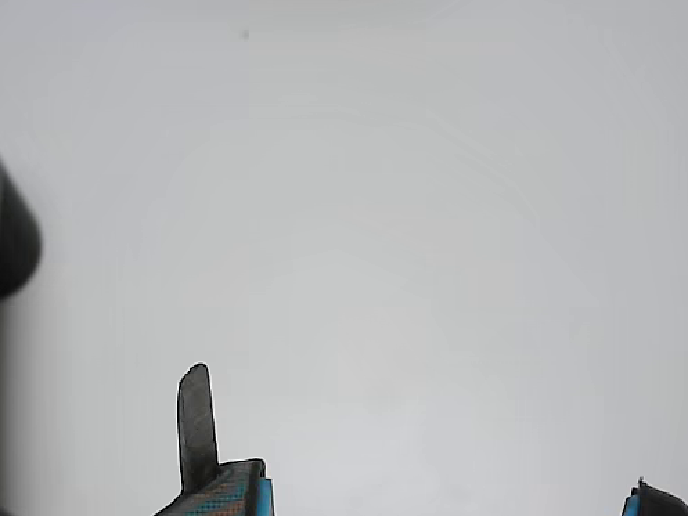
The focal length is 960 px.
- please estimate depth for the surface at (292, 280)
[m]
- 0.315 metres.
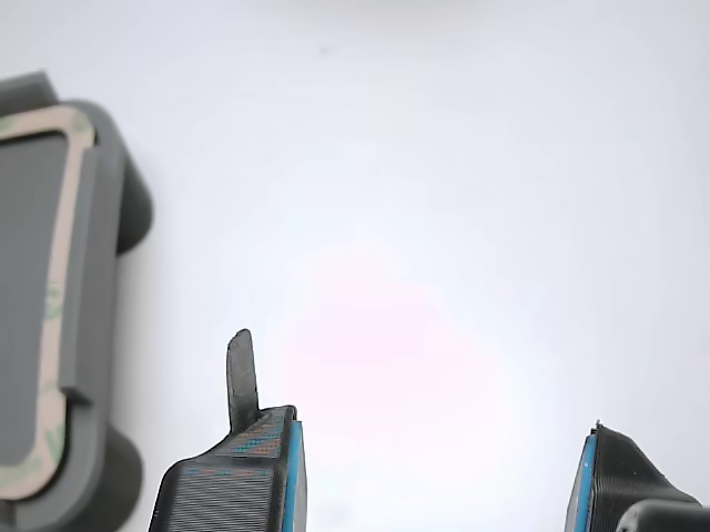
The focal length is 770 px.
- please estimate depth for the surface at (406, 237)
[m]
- 0.317 metres.
